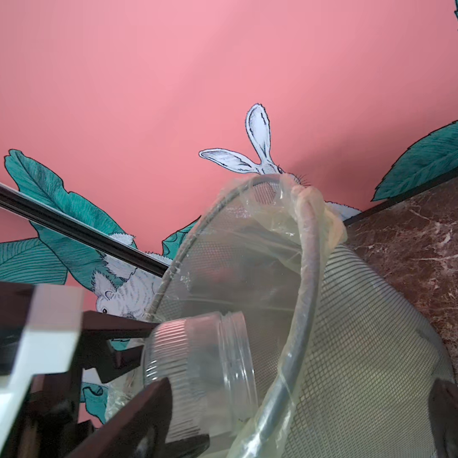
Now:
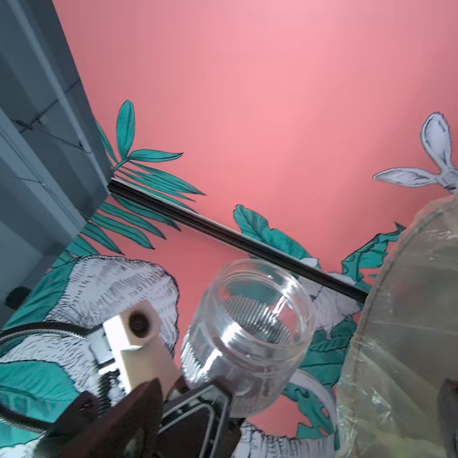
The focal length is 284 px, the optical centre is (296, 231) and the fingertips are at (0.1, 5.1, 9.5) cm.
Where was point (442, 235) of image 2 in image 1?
[239, 213]
